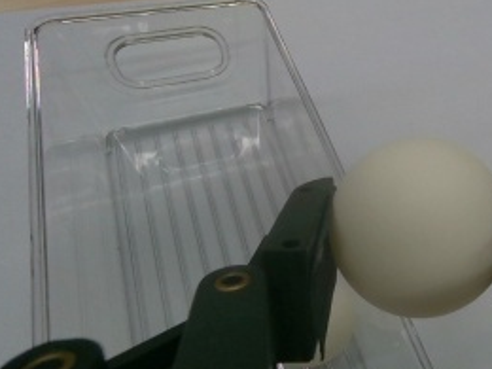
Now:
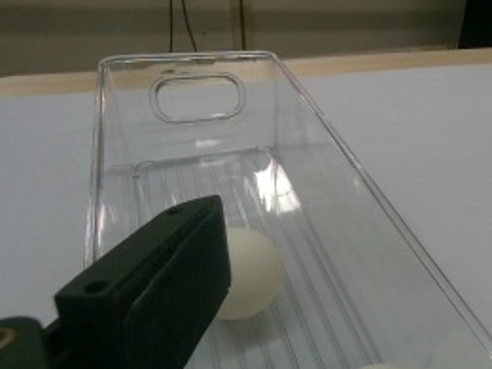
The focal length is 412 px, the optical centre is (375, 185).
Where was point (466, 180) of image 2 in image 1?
[489, 154]
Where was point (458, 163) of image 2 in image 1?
[483, 127]
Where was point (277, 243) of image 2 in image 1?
hidden
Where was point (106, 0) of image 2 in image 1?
out of view
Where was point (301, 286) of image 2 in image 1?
hidden
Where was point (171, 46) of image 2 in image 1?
out of view
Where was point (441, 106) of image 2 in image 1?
[470, 35]
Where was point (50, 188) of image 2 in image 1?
[9, 165]
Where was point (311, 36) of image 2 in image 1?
out of view
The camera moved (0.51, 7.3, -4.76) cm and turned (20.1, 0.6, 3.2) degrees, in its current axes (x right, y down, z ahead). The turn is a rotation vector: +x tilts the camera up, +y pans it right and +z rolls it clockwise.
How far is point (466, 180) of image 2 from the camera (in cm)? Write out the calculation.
Same point in image 1: (489, 154)
Lens distortion: small
Corrected for the turn = (489, 154) rotated by (-20.1, -0.6, -3.2) degrees = (490, 295)
Shift in y = 295 - 180 = 115 px
Pixels from centre = 295 - 185 = 110 px
Depth = (focal length * move down - pixels from centre * move ahead) / shift = (412 * 7.3 - 110 * (-4.76)) / 115 = (3007.6 - (-523.6)) / 115 = 3531.2 / 115 = 30.7 cm
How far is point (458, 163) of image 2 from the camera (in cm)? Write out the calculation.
Same point in image 1: (483, 127)
Lens distortion: small
Corrected for the turn = (483, 127) rotated by (-20.1, -0.6, -3.2) degrees = (480, 267)
Shift in y = 267 - 163 = 104 px
Pixels from centre = 267 - 185 = 82 px
Depth = (focal length * move down - pixels from centre * move ahead) / shift = (412 * 7.3 - 82 * (-4.76)) / 104 = (3007.6 - (-390.32)) / 104 = 3397.92 / 104 = 32.7 cm
